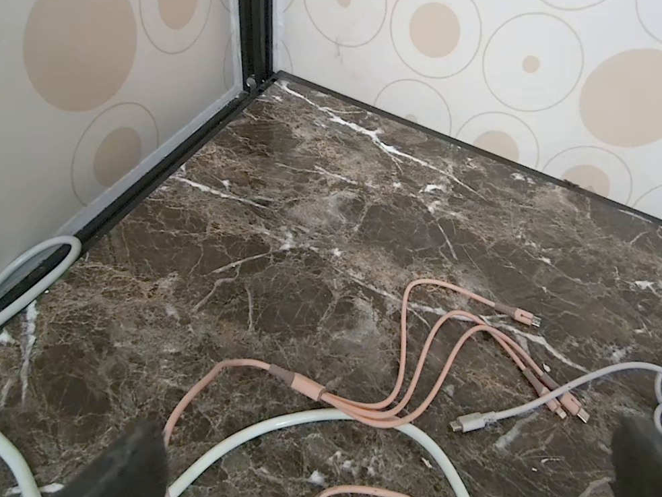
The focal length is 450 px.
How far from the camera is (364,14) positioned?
49.7cm

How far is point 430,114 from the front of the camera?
541 millimetres

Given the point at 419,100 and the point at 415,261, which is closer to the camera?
the point at 415,261

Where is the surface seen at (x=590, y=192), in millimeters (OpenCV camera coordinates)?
(305, -60, 491)

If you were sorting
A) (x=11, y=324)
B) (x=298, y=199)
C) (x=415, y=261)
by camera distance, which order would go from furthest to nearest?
(x=298, y=199), (x=415, y=261), (x=11, y=324)

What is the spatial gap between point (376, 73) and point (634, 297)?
1.190ft

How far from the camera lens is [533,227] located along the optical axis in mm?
435

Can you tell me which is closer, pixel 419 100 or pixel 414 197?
pixel 414 197

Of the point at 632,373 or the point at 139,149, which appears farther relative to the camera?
the point at 139,149

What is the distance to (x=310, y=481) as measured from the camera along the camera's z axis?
0.292 meters

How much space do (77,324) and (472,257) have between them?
311mm

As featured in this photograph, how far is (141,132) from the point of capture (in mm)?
482

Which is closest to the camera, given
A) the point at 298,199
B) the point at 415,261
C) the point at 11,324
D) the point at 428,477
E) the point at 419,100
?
the point at 428,477

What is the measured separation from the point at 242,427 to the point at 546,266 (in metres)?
0.287

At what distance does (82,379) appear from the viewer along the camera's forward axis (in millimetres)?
321

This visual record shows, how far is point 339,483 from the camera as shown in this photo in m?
0.292

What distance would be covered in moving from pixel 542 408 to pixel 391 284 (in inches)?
5.58

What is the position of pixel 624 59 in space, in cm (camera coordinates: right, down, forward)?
(29.8, -17.8, 40.6)

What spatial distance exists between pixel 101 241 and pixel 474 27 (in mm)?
403

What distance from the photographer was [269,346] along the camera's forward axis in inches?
13.45

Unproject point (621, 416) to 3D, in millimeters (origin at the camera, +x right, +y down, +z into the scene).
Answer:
(218, 116, 327)

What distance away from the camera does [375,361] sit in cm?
34.0

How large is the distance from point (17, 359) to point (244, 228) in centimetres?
16.7
